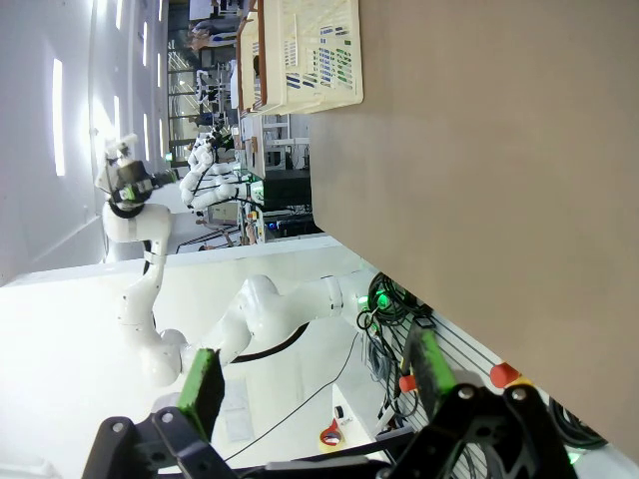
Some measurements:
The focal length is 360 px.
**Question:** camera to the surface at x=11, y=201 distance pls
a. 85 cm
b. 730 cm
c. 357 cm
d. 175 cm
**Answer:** d

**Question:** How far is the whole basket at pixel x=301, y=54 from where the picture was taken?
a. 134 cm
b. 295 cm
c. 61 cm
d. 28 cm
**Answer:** c

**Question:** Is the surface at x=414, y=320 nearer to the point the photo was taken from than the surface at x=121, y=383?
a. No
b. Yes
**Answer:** b

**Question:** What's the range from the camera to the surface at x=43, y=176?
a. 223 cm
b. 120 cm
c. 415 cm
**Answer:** a

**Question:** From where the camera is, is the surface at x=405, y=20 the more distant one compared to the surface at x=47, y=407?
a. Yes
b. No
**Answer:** b

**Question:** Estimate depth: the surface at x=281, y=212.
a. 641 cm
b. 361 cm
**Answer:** b

